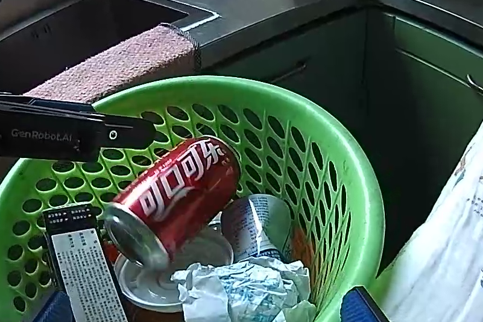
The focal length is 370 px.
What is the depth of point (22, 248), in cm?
25.8
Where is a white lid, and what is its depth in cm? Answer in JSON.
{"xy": [145, 281], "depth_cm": 26.6}
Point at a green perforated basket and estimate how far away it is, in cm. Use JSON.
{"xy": [350, 167], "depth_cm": 22.3}
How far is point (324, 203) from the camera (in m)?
0.271
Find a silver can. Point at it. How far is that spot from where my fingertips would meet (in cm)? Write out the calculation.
Where the fingertips would meet: pixel (206, 293), depth ≈ 12.9 cm
Silver can: pixel (256, 224), depth ≈ 28.8 cm
Forward = object depth - fingertip depth = 28.8 - 12.9 = 15.9 cm
Right of the fingertips ≈ 4.1 cm
Down from the fingertips ≈ -1.0 cm
Total distance = √(forward² + right² + down²) = √(15.9² + 4.1² + (-1.0)²) = 16.5 cm
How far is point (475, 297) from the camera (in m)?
0.157
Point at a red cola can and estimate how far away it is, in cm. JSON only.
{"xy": [175, 191], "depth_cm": 26.2}
